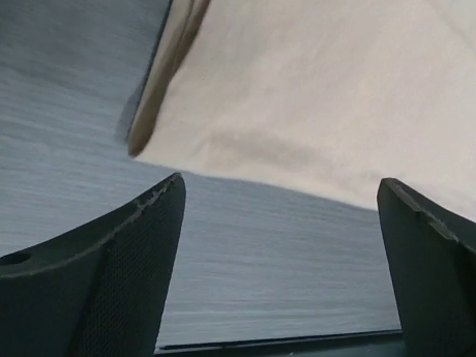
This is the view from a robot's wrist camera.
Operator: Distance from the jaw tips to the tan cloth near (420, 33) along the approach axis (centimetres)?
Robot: 15.4 centimetres
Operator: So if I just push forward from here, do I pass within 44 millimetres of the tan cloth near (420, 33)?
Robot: no
